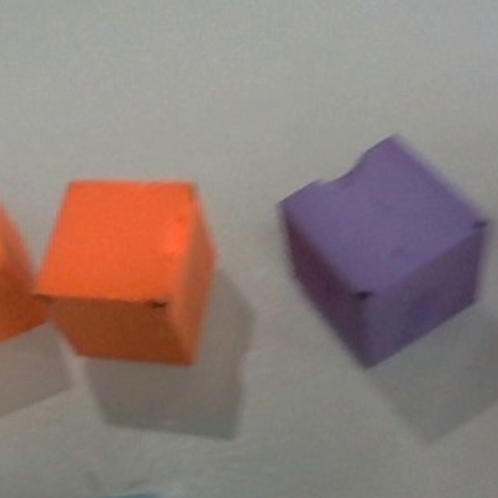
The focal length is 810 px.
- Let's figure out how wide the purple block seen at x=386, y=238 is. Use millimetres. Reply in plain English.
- The real width of the purple block seen at x=386, y=238 is roughly 77 millimetres.
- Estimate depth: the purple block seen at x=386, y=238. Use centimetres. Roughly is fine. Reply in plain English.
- From where the picture was taken, the purple block seen at x=386, y=238 is about 32 centimetres away.
